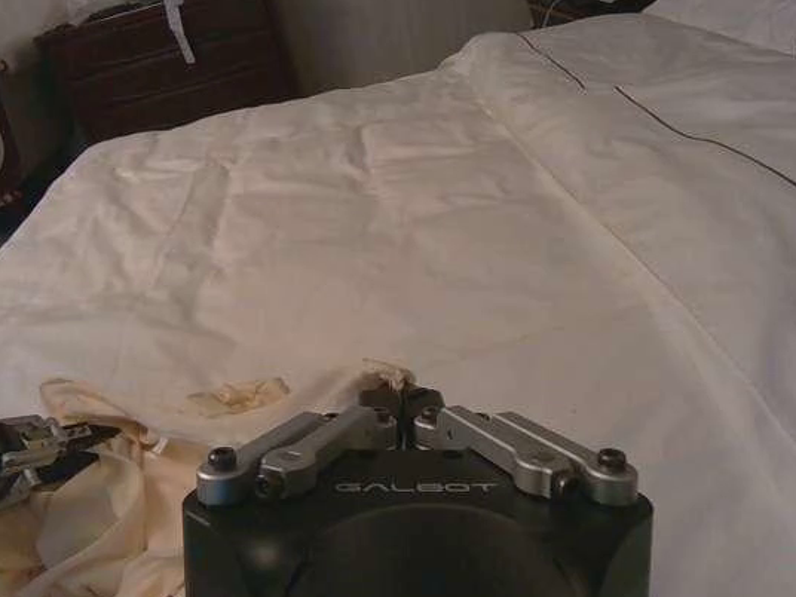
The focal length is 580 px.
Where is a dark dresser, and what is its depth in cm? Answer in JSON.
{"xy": [122, 72], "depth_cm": 293.4}
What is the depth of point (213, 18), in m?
2.854
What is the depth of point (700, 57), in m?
1.097
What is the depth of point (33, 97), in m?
2.959
